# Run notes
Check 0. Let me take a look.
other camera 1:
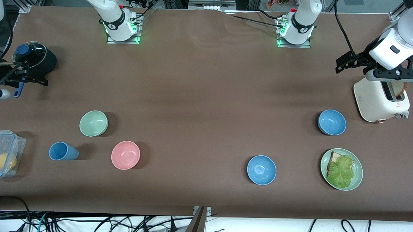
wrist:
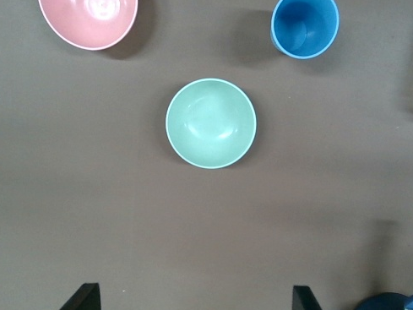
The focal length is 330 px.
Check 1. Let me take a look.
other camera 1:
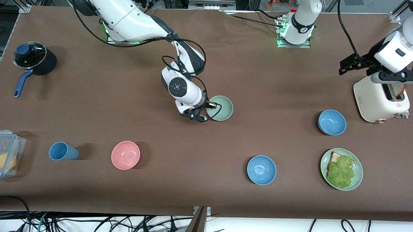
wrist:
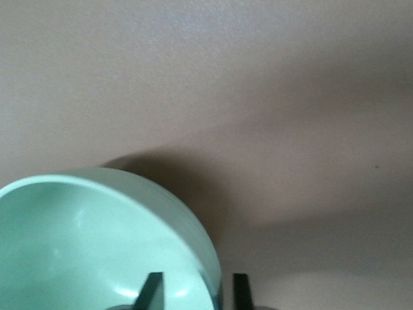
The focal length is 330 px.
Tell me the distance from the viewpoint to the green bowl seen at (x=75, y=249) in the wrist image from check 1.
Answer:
20.0 cm
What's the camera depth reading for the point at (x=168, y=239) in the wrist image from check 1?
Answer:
19.0 cm
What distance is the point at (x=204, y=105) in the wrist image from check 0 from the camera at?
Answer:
53.6 cm
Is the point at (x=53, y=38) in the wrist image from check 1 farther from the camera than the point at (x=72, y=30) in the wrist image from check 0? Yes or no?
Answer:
no
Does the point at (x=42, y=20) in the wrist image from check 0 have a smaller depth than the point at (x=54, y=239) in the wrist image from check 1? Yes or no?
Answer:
no
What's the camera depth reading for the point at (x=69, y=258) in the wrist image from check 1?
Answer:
19.9 cm
